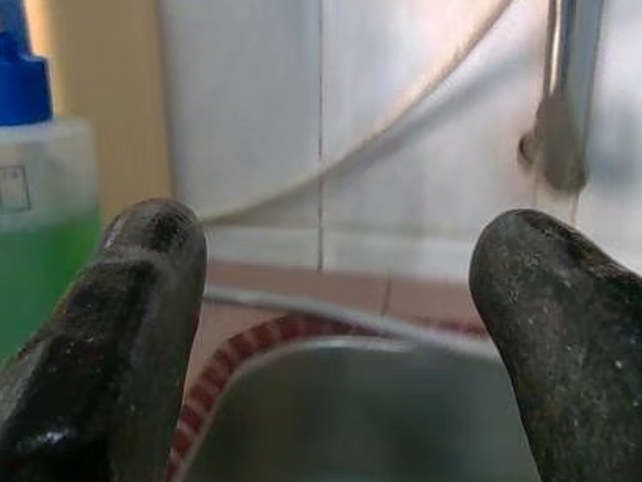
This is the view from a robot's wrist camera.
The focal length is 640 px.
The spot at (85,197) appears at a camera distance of 27.5 cm.
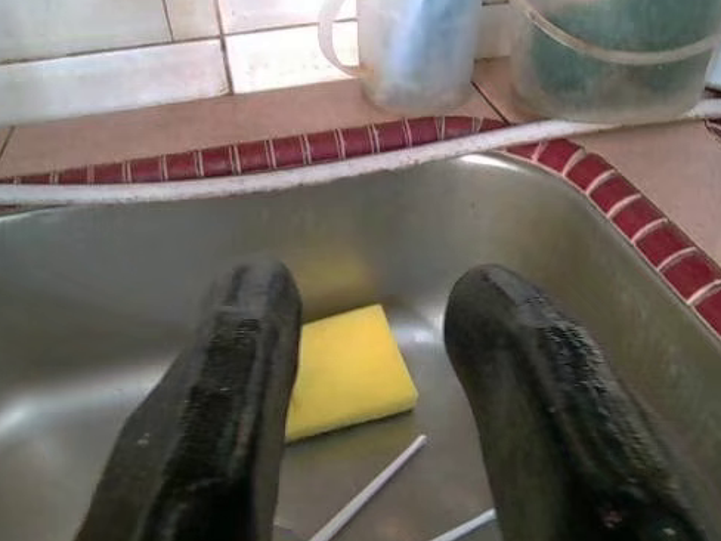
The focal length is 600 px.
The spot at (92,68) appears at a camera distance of 33.9 cm.
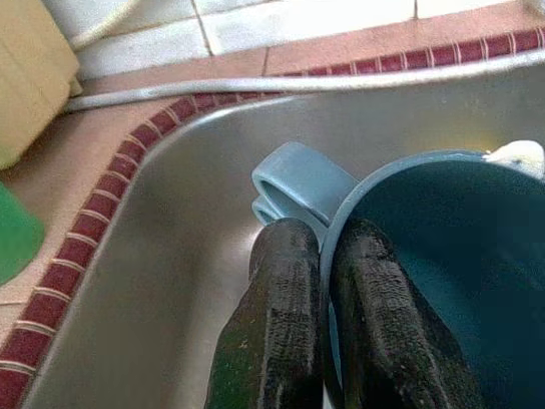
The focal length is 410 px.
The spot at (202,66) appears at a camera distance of 37.3 cm.
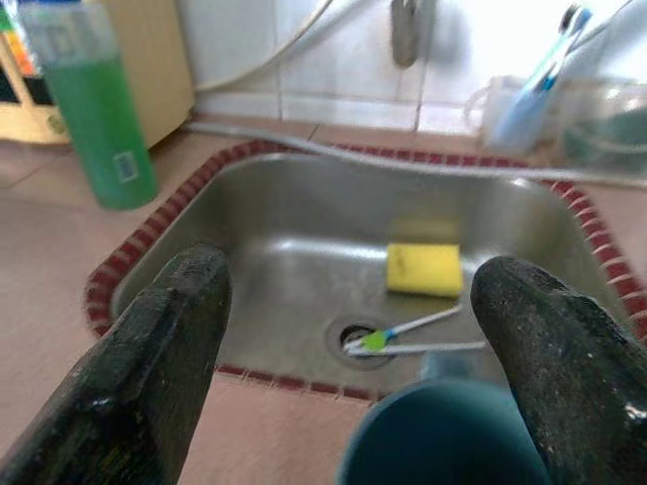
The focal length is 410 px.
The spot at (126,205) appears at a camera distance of 39.3 cm.
